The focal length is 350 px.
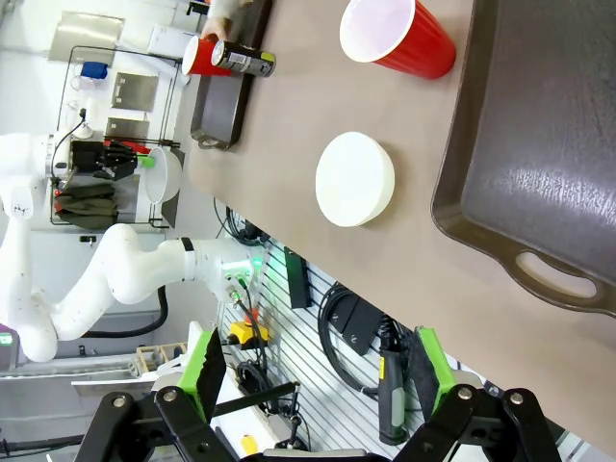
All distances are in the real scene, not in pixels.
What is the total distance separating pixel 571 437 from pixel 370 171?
0.455 meters

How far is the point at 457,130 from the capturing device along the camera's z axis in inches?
12.49

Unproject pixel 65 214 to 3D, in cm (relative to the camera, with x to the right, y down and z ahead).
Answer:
(-241.3, -24.3, 288.4)

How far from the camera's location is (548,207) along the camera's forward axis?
265 mm

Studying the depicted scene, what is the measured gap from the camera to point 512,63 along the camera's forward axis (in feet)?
0.915

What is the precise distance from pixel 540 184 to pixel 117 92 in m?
3.120

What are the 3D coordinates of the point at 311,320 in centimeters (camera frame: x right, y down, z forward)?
(0.6, 18.1, 76.4)

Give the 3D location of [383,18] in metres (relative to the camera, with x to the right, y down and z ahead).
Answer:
(0.082, -0.242, 0.326)

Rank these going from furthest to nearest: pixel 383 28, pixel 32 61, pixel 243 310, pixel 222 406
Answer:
pixel 32 61, pixel 243 310, pixel 222 406, pixel 383 28

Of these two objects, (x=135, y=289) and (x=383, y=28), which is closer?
(x=383, y=28)

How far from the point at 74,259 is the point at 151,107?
1768 mm

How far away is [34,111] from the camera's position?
82.28 inches

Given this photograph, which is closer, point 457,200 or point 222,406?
point 457,200

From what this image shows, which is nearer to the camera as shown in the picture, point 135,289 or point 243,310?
point 135,289

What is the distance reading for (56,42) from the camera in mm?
1901

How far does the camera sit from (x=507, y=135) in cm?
29.3

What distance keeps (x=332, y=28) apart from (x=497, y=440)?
57.0 centimetres

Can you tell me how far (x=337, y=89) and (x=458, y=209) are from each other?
0.266 meters

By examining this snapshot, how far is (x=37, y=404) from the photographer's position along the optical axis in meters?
1.897

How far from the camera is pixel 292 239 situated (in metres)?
0.576

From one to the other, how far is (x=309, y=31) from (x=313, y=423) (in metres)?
0.836

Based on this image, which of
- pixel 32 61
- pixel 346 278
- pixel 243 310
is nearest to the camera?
pixel 346 278

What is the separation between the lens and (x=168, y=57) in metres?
2.498
